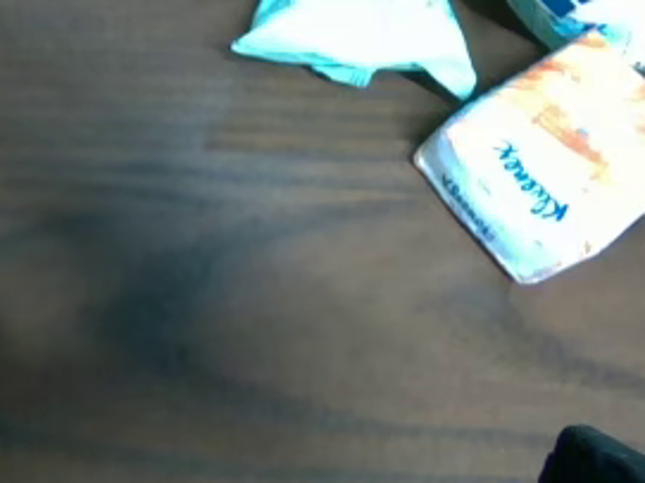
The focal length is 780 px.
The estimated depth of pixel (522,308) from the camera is 259 millimetres.
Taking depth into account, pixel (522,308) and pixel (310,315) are 69 millimetres apart.
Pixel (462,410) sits 241 millimetres from the camera.
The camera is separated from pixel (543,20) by 272 millimetres.
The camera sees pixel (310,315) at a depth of 237 millimetres.
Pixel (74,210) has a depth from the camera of 225 millimetres.
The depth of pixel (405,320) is 246 millimetres.
